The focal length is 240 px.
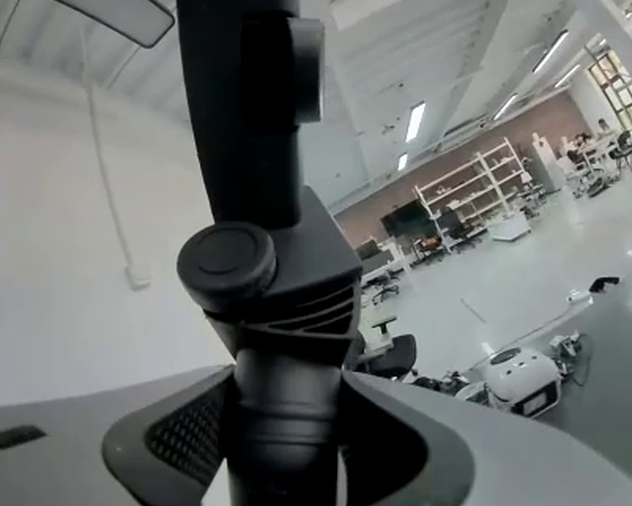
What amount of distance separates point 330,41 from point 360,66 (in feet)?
2.736

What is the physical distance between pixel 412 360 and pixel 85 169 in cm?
223.8

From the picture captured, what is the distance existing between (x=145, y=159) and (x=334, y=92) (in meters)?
2.045

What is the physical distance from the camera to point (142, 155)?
1.108 meters

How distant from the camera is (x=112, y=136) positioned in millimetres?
941

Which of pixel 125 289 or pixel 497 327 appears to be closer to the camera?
pixel 125 289

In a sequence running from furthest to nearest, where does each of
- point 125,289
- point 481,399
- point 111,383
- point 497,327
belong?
point 497,327
point 481,399
point 125,289
point 111,383

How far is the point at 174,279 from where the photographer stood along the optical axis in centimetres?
97.6

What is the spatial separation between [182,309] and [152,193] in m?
0.650

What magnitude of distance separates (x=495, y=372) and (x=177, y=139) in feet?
8.043

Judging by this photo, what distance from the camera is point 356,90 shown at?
2.420 m

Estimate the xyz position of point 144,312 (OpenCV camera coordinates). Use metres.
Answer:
(-0.658, 0.233, 0.769)

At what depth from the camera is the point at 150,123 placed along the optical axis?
4.194ft

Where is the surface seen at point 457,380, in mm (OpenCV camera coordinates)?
(861, 757, 1233)

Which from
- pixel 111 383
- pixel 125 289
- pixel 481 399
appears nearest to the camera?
pixel 111 383

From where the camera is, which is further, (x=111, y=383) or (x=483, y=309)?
(x=483, y=309)

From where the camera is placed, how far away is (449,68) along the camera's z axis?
8.544 feet

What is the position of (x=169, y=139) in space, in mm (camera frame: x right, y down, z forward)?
(-1023, -813, 1411)

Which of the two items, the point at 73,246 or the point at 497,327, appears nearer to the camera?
the point at 73,246

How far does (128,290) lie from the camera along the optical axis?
0.746 metres

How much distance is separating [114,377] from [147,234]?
0.643 m

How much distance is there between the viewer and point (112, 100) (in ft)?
3.328

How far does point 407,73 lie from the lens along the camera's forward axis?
7.972 ft
